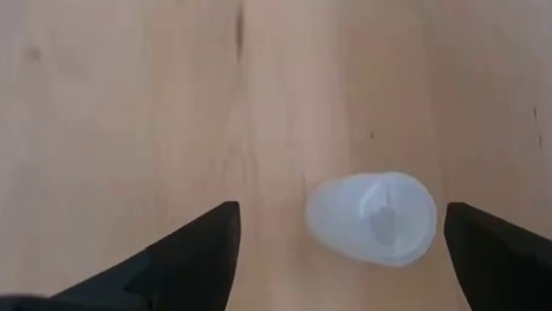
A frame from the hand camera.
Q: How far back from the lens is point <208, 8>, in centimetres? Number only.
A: 18.4
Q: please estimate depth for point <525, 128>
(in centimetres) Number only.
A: 21.0
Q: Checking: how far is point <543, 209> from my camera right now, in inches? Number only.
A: 8.1
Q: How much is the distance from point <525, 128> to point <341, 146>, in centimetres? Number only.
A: 11.3
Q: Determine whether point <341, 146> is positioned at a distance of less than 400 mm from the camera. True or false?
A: true
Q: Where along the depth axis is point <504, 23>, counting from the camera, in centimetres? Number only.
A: 21.6
